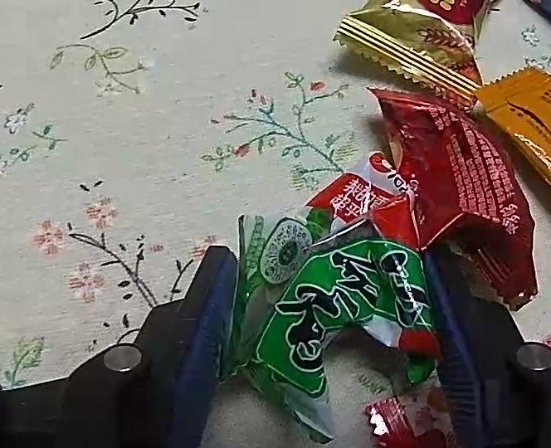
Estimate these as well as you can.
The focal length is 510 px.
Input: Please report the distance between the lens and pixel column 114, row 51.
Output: 16.3 centimetres
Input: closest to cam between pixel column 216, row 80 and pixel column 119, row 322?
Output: pixel column 119, row 322
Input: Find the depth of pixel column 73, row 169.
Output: 14.6 centimetres
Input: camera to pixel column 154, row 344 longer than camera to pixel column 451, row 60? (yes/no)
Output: no
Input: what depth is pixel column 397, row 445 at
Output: 11.8 centimetres
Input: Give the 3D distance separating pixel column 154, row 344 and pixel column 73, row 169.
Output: 8.1 centimetres
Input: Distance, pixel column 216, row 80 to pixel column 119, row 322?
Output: 8.3 centimetres
